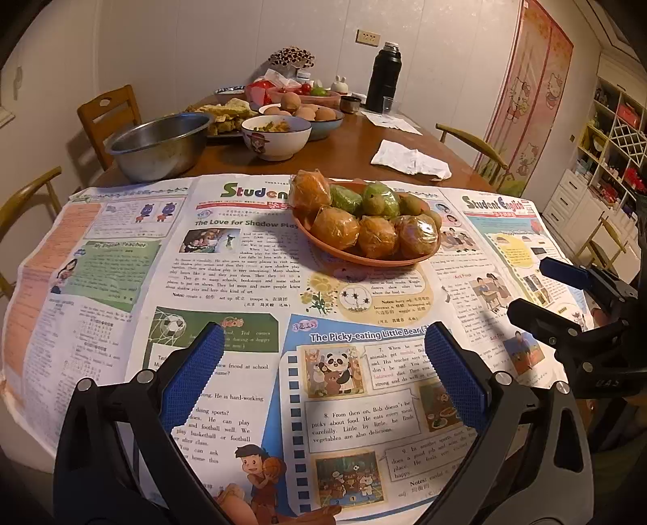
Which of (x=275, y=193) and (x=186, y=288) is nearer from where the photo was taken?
(x=186, y=288)

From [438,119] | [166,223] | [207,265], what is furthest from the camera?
[438,119]

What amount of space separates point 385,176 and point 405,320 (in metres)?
0.268

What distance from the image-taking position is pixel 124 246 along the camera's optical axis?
207 mm

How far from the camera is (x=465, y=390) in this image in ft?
0.223

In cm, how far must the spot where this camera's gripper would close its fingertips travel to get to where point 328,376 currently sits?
5.1

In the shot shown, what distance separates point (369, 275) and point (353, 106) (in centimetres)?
68.6

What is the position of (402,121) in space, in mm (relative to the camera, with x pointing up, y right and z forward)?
(482, 281, 755)

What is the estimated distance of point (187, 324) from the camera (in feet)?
0.541

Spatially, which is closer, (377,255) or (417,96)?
(377,255)

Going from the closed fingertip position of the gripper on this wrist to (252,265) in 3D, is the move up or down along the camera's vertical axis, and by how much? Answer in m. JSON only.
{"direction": "up", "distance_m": 0.028}

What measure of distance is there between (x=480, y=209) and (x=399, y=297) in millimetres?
279

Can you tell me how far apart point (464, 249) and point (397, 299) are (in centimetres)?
13.7

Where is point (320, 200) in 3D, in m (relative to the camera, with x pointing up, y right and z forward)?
(0.051, -0.002, 0.218)

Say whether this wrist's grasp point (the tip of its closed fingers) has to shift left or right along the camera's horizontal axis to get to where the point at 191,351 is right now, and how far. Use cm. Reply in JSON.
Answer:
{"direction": "left", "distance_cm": 5.0}

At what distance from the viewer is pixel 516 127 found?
127.9 cm

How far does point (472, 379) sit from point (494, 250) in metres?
0.290

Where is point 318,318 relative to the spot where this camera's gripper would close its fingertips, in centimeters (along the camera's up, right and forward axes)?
(-1.1, -0.4, 5.6)

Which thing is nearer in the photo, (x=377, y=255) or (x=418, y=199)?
(x=377, y=255)

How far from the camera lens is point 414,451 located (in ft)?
0.385

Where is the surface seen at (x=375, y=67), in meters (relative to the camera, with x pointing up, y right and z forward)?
(0.690, 0.191, 0.692)

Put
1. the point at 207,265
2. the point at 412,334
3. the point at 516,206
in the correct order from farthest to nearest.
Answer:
1. the point at 516,206
2. the point at 207,265
3. the point at 412,334

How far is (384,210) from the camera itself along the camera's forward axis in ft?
0.833

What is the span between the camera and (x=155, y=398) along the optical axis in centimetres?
5.6

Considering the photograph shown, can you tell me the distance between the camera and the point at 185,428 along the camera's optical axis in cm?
11.2

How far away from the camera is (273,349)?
164mm

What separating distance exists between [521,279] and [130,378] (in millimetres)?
425
